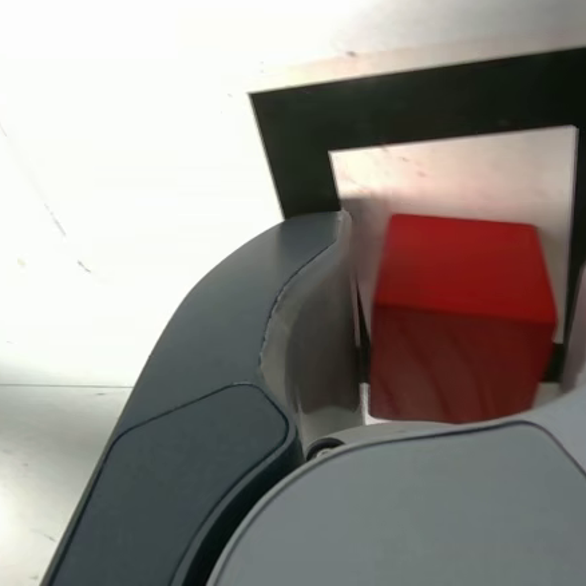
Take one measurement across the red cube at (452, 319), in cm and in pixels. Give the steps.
Physical span ≈ 3.9 cm
Opposite edges: (372, 316), (555, 325)
Span in the image = √((555 - 372)² + (325 - 316)²) = 183 px
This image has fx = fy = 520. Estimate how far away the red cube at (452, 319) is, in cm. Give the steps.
Distance = focal length × physical span / span in the image = 520 × 3.9 / 183 = 11.1 cm
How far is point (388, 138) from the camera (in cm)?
13.5
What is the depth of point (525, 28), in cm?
11.4
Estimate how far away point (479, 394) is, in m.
0.123
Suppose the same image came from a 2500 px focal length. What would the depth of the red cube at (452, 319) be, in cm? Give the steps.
Distance = focal length × physical span / span in the image = 2500 × 3.9 / 183 = 53.3 cm
